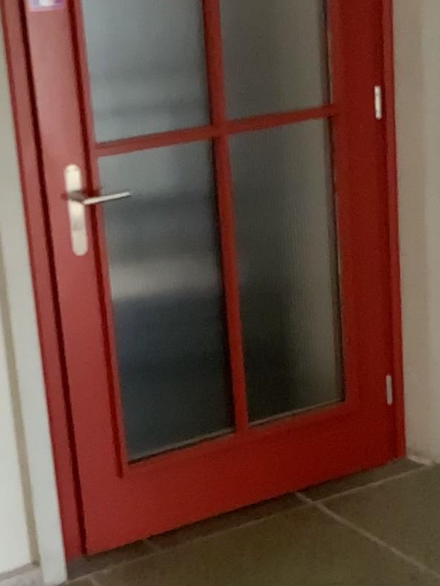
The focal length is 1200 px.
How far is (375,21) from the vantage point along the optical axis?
340 cm

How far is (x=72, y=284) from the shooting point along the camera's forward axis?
3.08 meters

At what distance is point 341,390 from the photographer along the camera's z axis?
146 inches

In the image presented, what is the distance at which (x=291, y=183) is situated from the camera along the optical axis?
386cm

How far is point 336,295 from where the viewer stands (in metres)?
3.67

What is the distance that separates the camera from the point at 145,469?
333 centimetres

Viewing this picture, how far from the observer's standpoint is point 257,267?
3.89 metres

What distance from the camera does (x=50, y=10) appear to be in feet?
9.55
